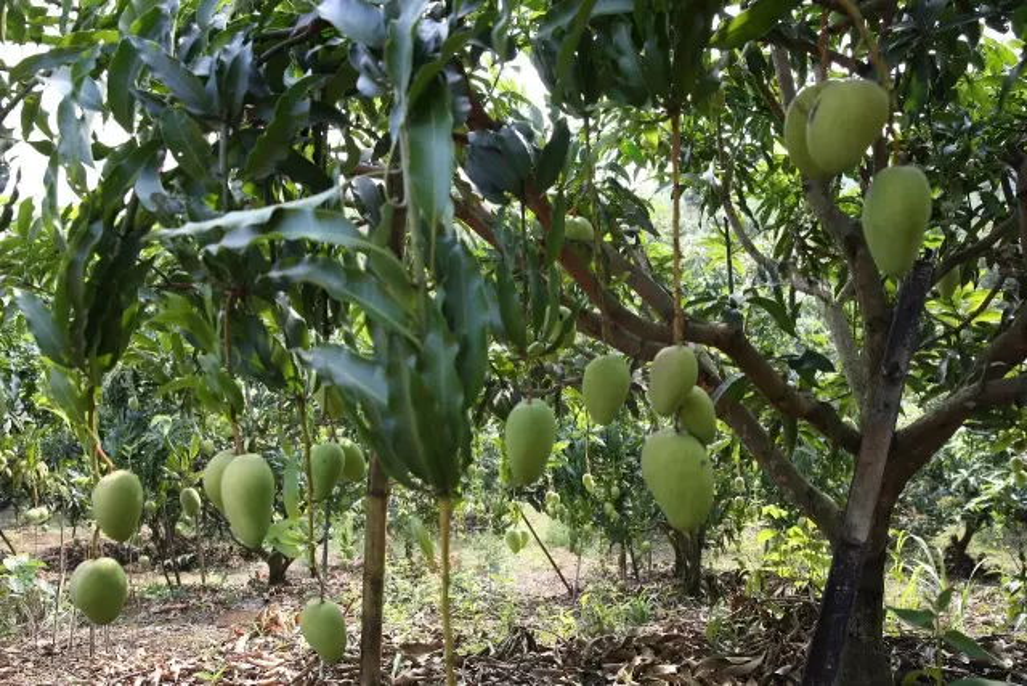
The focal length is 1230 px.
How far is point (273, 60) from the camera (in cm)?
152.3
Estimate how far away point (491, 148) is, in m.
1.483
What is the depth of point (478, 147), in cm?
148.2
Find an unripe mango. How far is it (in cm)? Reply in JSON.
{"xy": [896, 217], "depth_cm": 134.6}
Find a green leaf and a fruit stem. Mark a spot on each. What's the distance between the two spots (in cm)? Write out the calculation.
Green leaf: at (350, 291), depth ≈ 110.2 cm
Fruit stem: at (676, 224), depth ≈ 131.1 cm
Gap across the image ≈ 33.0 cm
Depth gap = 131.1 - 110.2 = 20.9 cm
Total distance = √(gap across the image² + depth gap²) = √(33.0² + 20.9²) = 39.1 cm
